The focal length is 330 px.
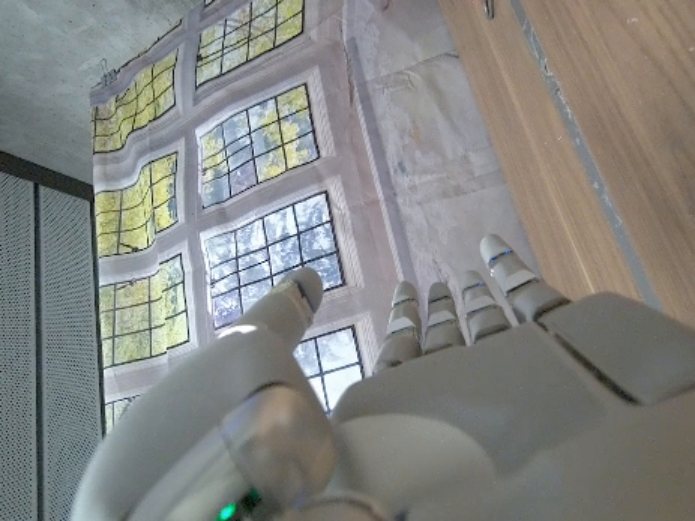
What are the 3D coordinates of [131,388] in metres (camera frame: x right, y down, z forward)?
(-0.426, 0.236, 0.728)

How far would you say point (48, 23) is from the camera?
40.55 inches

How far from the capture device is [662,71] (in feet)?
0.502

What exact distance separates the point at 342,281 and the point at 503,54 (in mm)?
372

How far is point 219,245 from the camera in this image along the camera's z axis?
68.9 cm

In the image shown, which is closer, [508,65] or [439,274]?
[508,65]

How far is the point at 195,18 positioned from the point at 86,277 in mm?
1063

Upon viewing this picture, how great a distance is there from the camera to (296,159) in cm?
65.8

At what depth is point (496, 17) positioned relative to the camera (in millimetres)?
355

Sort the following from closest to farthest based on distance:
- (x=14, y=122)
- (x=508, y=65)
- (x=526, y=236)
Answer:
1. (x=508, y=65)
2. (x=526, y=236)
3. (x=14, y=122)

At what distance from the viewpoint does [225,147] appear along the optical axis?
2.420ft

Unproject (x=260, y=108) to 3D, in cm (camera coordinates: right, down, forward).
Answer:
(-17.3, -28.6, 71.9)

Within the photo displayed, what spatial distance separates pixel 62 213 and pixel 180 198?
1.053 m

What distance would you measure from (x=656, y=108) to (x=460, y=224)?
0.366 meters

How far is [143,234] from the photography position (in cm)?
83.9

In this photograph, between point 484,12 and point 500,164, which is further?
point 500,164

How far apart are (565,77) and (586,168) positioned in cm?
7.0

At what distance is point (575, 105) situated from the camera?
0.245 meters

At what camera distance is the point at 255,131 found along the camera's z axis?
0.711 m

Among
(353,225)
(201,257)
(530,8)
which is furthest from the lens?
(201,257)

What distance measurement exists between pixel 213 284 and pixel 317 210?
0.800 feet

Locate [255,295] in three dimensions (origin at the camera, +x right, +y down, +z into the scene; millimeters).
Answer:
(-161, 58, 632)

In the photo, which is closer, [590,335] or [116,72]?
[590,335]
